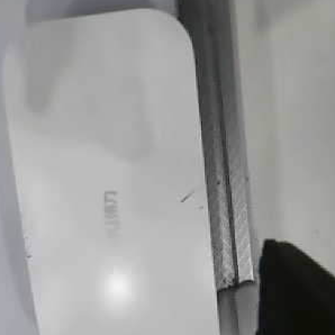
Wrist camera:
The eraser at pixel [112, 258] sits 18 centimeters from the camera.
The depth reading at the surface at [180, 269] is 18 centimeters.
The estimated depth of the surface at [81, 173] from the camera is 18 centimeters.
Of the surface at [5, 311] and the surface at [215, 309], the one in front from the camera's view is the surface at [215, 309].
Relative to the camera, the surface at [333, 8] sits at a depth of 20 centimeters.
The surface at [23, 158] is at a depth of 18 centimeters.
